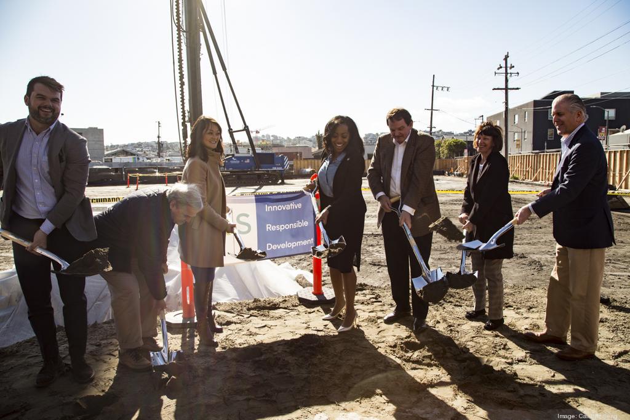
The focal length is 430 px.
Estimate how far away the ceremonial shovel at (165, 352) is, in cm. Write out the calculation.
Edges: (159, 316), (174, 363)
Actual size ≈ 34.0 cm
Size in the image = sqrt((174 - 159)^2 + (363 - 316)^2) = 49 px
Depth = focal length * actual size / size in the image = 430 * 34.0 / 49 = 298.4 cm
